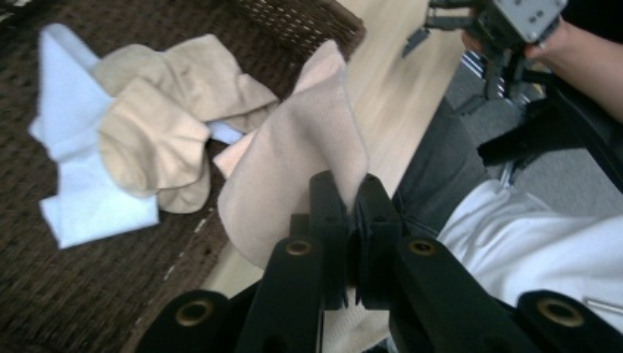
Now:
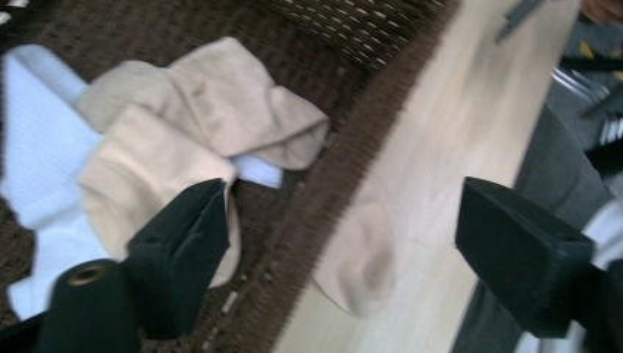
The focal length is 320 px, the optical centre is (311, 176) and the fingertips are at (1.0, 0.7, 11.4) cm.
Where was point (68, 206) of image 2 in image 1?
[85, 147]
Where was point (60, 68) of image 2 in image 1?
[79, 43]
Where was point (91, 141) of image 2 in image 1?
[105, 101]
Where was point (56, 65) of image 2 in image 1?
[75, 41]
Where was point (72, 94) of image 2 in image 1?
[89, 65]
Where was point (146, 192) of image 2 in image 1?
[146, 141]
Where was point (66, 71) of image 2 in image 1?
[83, 46]
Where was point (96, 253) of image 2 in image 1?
[104, 182]
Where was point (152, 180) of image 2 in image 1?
[150, 133]
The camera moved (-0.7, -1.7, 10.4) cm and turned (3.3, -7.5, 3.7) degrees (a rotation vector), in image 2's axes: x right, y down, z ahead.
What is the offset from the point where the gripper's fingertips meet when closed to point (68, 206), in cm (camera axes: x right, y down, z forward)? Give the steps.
Match in image 1: (85, 147)
Lens distortion: small
With the camera's turn undone = (85, 147) rotated by (-3.3, 7.5, -3.7) degrees = (142, 179)
Shift in x = 142 − 68 = 74 px
Pixels from centre = 142 − 311 = -169 px
Depth = (focal length × move right − pixels from centre × move ahead) ÷ shift = (320 × (-0.7) − (-169) × 10.4) ÷ 74 = (-224 − (-1757.6)) ÷ 74 = 1533.6 ÷ 74 = 20.7 cm
Right of the camera ≈ -15.9 cm
Down from the camera ≈ 2.0 cm
From the fingertips = (right, down, depth) − fingertips = (-15.9, 2.0, 20.7) − (1.0, 0.7, 11.4) = (-16.9, 1.3, 9.3) cm
Between the fingers? no
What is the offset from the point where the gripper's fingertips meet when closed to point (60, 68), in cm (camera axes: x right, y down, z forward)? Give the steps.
Match in image 1: (79, 43)
Lens distortion: small
With the camera's turn undone = (79, 43) rotated by (-3.3, 7.5, -3.7) degrees = (135, 86)
Shift in x = 135 − 60 = 75 px
Pixels from centre = 135 − 311 = -176 px
Depth = (focal length × move right − pixels from centre × move ahead) ÷ shift = (320 × (-0.7) − (-176) × 10.4) ÷ 75 = (-224 − (-1830.4)) ÷ 75 = 1606.4 ÷ 75 = 21.4 cm
Right of the camera ≈ -16.9 cm
Down from the camera ≈ -7.4 cm
From the fingertips = (right, down, depth) − fingertips = (-16.9, -7.4, 21.4) − (1.0, 0.7, 11.4) = (-17.9, -8.1, 10.0) cm
Between the fingers? no
